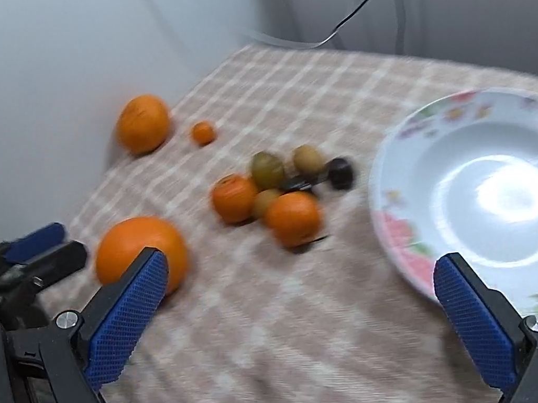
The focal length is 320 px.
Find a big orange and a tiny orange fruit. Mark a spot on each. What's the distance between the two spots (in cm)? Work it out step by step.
Big orange: at (143, 127), depth ≈ 35.0 cm
Tiny orange fruit: at (233, 193), depth ≈ 24.2 cm
Difference in the image plane ≈ 14.9 cm
Depth difference = 35.0 - 24.2 = 10.8 cm
Total distance = sqrt(difference in the image plane^2 + depth difference^2) = sqrt(14.9^2 + 10.8^2) = 18.4 cm
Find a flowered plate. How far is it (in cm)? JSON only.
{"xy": [498, 177], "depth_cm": 20.0}
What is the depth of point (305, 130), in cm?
30.9
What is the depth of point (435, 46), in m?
0.471
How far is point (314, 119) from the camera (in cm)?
31.7
